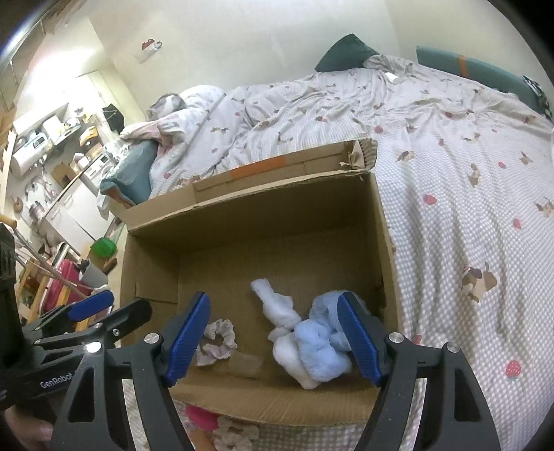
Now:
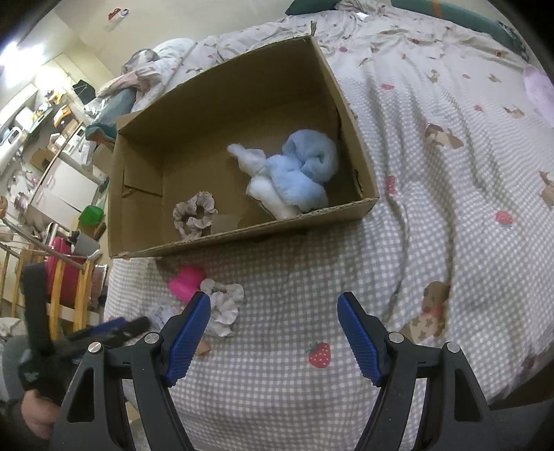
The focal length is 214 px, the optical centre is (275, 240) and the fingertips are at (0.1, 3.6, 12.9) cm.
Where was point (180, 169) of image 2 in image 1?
[197, 281]
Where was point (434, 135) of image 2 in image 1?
[472, 285]
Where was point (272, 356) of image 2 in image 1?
out of view
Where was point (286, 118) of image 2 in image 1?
[320, 251]
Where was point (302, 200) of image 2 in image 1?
[327, 378]
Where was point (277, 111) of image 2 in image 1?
[311, 241]
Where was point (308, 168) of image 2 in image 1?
[338, 341]
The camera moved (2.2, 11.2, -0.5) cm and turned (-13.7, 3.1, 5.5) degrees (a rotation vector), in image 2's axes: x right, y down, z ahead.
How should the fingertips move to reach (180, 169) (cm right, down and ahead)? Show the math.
Same point in image 1: (197, 281)
Lens distortion: too large to triangulate
Depth by eye ≈ 29.8 cm
Right of the camera ≈ -14.9 cm
Down from the camera ≈ -11.2 cm
Offset = (right, down, depth) - fingertips = (-14.9, -11.2, 29.8) - (0.1, 3.6, 12.9) = (-15.0, -14.8, 16.9) cm
Between the fingers? no
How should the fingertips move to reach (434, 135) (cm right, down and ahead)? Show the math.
Same point in image 1: (472, 285)
Lens distortion: too large to triangulate
Depth by eye ≈ 17.5 cm
Right of the camera ≈ 18.6 cm
Down from the camera ≈ -12.3 cm
Offset = (right, down, depth) - fingertips = (18.6, -12.3, 17.5) - (0.1, 3.6, 12.9) = (18.5, -15.9, 4.6) cm
Between the fingers? no
